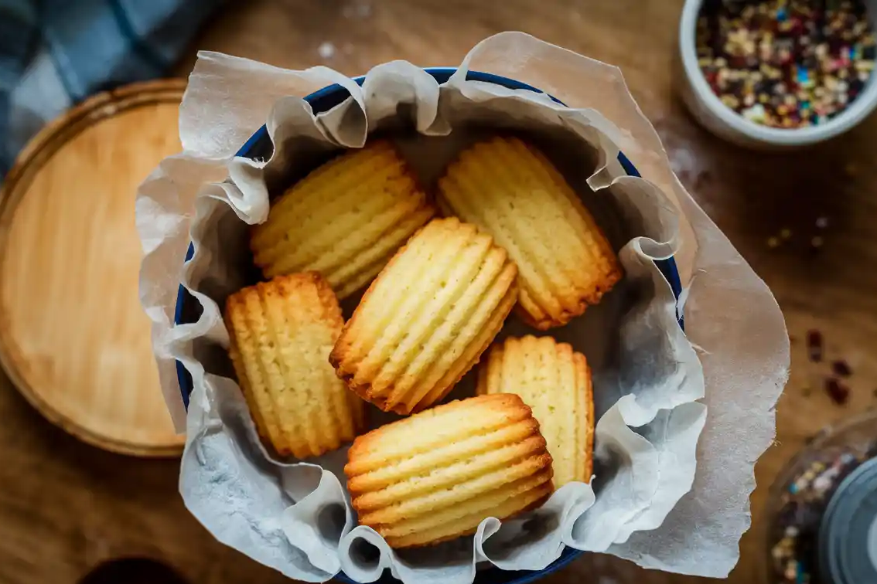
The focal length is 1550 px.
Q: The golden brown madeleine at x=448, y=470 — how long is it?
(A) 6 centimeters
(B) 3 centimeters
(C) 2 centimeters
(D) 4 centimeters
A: (A)
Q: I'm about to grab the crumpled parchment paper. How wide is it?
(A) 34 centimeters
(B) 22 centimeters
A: (B)
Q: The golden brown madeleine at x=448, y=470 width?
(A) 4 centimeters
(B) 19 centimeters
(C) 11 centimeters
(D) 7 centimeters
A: (A)
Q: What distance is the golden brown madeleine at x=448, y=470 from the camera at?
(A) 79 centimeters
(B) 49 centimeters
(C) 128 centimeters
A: (B)
